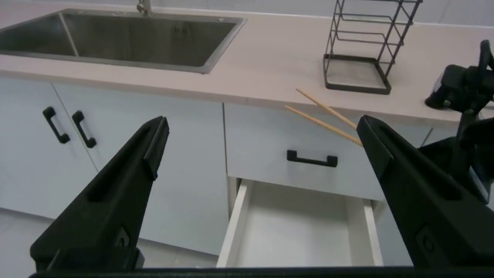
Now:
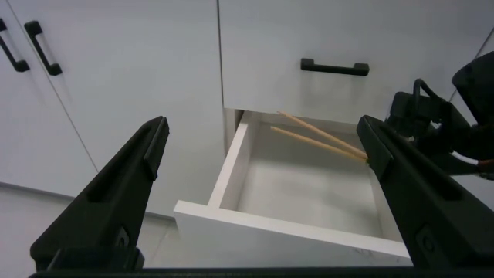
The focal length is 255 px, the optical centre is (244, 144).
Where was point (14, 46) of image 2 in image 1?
[60, 125]
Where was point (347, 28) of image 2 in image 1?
[321, 134]
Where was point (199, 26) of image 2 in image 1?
[209, 125]
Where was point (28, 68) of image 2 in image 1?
[69, 139]
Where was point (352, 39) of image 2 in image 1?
[325, 141]
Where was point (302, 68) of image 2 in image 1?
[288, 158]
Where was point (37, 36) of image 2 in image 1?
[79, 121]
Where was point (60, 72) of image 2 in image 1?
[95, 144]
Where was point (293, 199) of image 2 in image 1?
[283, 244]
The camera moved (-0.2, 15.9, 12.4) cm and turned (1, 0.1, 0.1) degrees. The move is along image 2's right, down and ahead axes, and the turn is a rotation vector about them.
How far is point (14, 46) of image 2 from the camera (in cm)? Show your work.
Same point in image 1: (60, 125)
Lens distortion: small
Without the rotation = (60, 125) rotated by (-1, -0.1, -0.1) degrees = (60, 130)
Disparity in y = 130 - 46 = 84 px
Pixels from centre = 130 - 144 = -14 px
Depth = (focal length * move down - pixels from centre * move ahead) / disparity = (255 * 15.9 - (-14) * 12.4) / 84 = (4054.5 - (-173.6)) / 84 = 4228.1 / 84 = 50.3 cm
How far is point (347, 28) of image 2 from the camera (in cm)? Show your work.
Same point in image 1: (321, 134)
Lens distortion: small
Without the rotation = (321, 134) rotated by (-1, -0.1, -0.1) degrees = (320, 138)
Disparity in y = 138 - 28 = 110 px
Pixels from centre = 138 - 144 = -6 px
Depth = (focal length * move down - pixels from centre * move ahead) / disparity = (255 * 15.9 - (-6) * 12.4) / 110 = (4054.5 - (-74.4)) / 110 = 4128.9 / 110 = 37.5 cm
